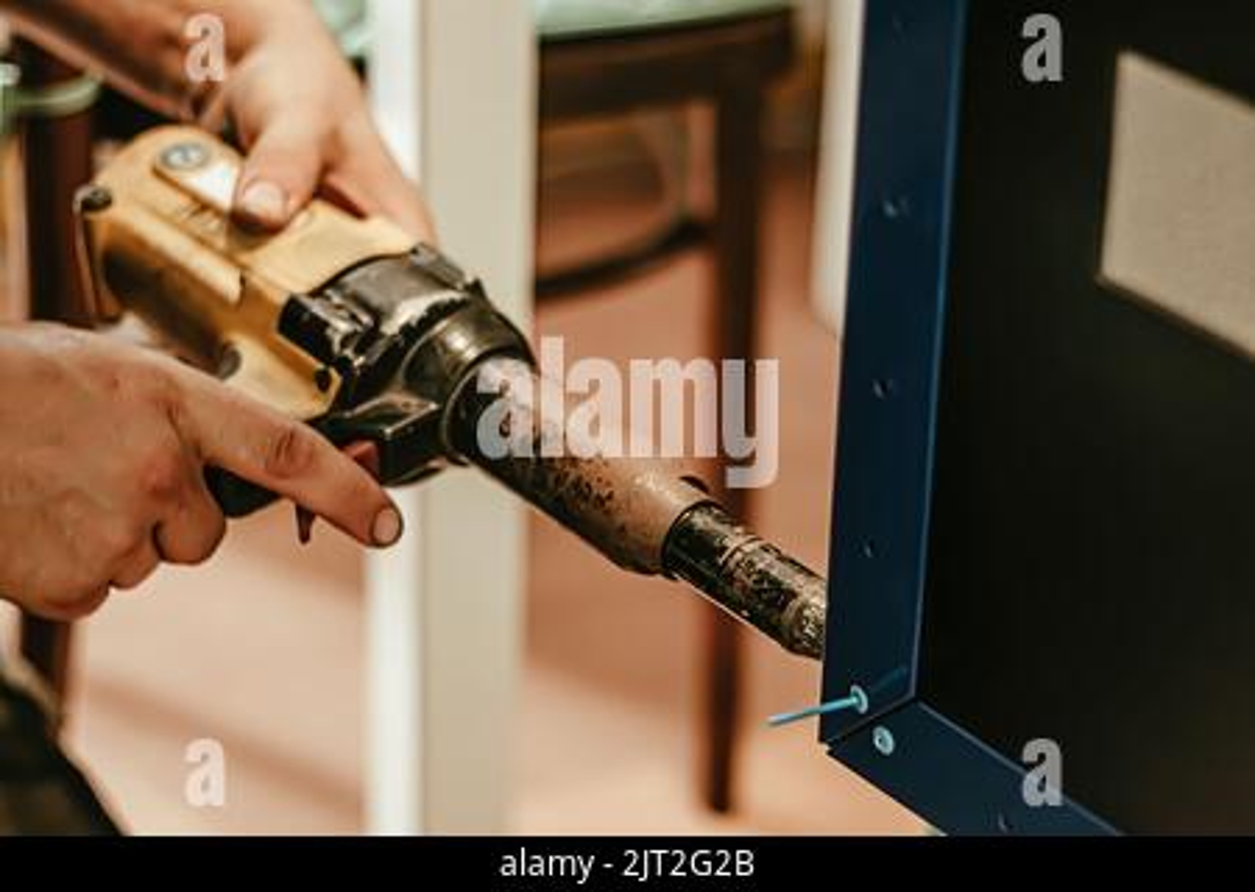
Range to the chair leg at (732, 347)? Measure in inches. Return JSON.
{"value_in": 89}

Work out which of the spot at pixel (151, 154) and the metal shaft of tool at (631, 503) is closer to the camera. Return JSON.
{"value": "metal shaft of tool at (631, 503)"}

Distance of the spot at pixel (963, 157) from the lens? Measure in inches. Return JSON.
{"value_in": 42}

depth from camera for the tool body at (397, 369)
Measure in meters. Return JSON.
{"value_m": 1.29}

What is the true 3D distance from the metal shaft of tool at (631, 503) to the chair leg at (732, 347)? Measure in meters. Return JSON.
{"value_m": 1.04}

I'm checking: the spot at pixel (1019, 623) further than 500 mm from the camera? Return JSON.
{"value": true}

